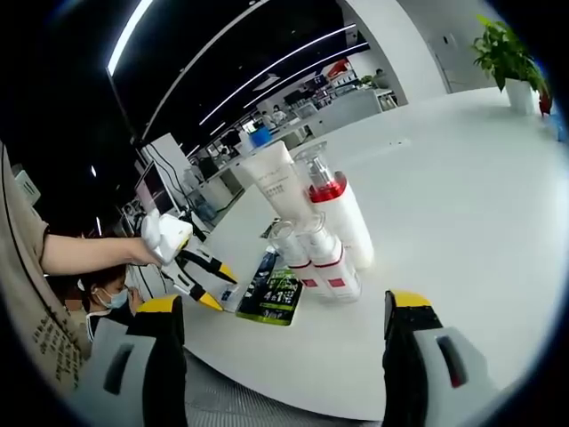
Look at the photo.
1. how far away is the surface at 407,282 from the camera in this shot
Approximately 6.6 in.
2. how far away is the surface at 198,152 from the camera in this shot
Approximately 174.5 in.
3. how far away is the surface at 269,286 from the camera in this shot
Approximately 11.2 in.
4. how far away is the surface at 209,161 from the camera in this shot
Approximately 129.3 in.
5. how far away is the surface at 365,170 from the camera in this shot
Approximately 16.8 in.
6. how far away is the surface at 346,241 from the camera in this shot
Approximately 7.8 in.
